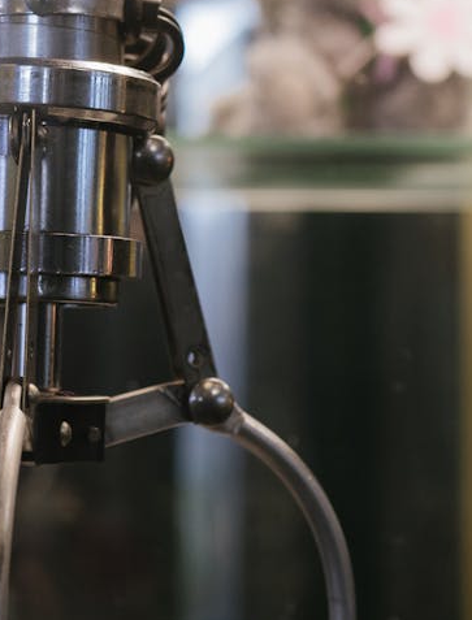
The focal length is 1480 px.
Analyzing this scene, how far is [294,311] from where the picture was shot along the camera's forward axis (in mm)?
948

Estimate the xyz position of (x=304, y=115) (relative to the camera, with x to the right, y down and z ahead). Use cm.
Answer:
(4, -11, 83)

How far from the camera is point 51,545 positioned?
0.89m

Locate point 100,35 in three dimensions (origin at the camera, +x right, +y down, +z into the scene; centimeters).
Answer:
(-3, -6, 34)

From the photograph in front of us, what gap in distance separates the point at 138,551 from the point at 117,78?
24.0 inches

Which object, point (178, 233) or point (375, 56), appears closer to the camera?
point (178, 233)

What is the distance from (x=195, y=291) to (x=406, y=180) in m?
0.54

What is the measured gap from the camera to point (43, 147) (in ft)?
1.08

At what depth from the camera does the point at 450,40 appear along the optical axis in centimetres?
86

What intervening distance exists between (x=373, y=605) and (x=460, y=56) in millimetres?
324

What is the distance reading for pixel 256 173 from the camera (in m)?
0.88

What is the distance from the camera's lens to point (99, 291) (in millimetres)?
338

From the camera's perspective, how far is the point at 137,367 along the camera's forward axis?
2.86 ft

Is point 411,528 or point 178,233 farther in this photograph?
point 411,528

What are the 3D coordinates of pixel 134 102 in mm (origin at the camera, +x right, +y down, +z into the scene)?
(-23, -46, 335)

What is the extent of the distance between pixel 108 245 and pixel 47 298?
18 mm

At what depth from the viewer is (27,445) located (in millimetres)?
327

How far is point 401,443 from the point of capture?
91 centimetres

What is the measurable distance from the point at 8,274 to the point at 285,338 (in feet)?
2.06

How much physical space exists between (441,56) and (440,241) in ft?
0.47

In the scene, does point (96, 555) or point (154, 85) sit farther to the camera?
point (96, 555)
